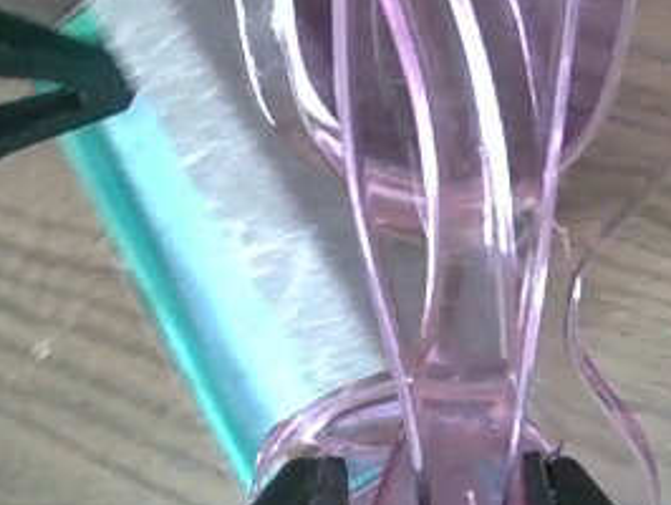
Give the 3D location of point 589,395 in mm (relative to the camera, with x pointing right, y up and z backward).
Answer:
(63, -35, -245)

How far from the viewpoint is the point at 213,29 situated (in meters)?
0.207

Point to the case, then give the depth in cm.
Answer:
[203, 183], 19.7 cm

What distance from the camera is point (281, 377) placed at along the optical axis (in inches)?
10.98

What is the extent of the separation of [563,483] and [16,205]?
0.868 feet

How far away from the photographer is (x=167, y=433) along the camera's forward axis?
0.961 feet

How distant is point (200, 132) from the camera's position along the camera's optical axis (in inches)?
7.74

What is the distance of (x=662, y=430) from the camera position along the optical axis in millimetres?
240

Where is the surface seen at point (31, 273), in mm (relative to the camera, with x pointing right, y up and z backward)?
(-93, -6, -314)

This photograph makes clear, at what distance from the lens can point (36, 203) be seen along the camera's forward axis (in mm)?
315

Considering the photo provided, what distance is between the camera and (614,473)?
0.242 m

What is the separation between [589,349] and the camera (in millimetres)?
248
